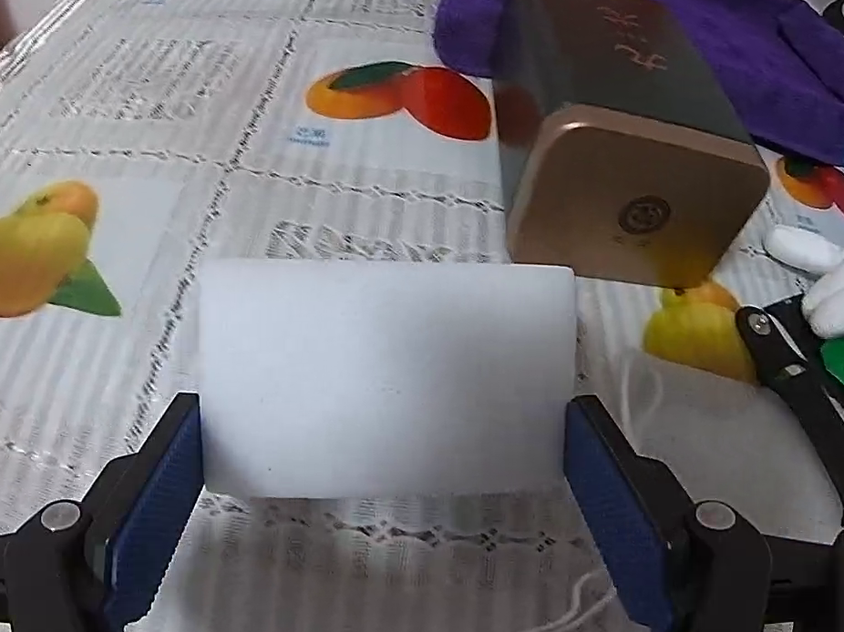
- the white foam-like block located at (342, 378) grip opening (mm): 46
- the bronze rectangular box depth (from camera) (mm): 152
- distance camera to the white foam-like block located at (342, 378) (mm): 106
